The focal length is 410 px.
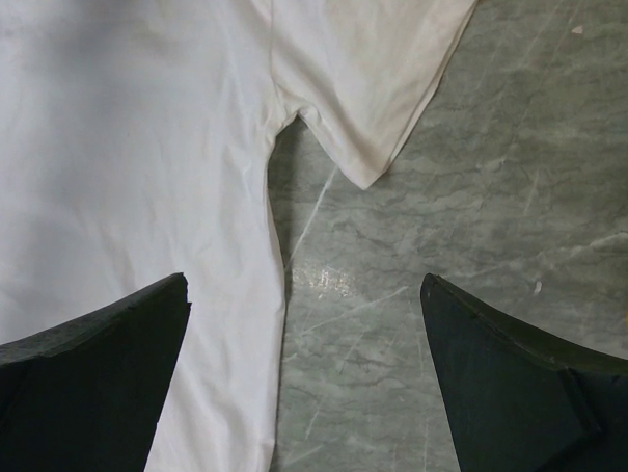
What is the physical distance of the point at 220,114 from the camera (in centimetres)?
30.5

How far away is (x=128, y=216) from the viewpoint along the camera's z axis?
353 millimetres

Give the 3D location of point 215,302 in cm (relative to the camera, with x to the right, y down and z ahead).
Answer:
(-8.1, 5.4, 33.8)

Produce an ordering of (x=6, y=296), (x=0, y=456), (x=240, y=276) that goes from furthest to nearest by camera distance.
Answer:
(x=6, y=296)
(x=240, y=276)
(x=0, y=456)

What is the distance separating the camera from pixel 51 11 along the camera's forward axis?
34.2cm

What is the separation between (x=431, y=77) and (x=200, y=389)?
1.005 ft

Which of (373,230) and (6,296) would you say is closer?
(373,230)

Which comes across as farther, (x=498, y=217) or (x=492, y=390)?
(x=498, y=217)

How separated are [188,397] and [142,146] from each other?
0.219 m

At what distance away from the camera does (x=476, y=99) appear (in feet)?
0.820

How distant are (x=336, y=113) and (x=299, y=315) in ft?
0.501

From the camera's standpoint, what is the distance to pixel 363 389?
12.26 inches

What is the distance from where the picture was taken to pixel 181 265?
0.343 m

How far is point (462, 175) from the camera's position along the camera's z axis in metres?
0.261

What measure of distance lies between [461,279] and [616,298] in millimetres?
90

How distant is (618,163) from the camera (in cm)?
23.1

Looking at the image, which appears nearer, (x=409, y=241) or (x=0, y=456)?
(x=0, y=456)

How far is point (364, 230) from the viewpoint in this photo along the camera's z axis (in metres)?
0.289

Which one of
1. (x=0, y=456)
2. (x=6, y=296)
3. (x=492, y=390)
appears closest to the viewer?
(x=0, y=456)

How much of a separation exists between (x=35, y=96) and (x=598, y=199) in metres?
0.449

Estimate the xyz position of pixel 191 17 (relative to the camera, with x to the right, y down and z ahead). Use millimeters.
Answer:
(-91, -161, 299)

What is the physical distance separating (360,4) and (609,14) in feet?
0.454

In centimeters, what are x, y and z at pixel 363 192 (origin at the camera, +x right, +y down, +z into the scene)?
(3.5, -3.0, 28.4)
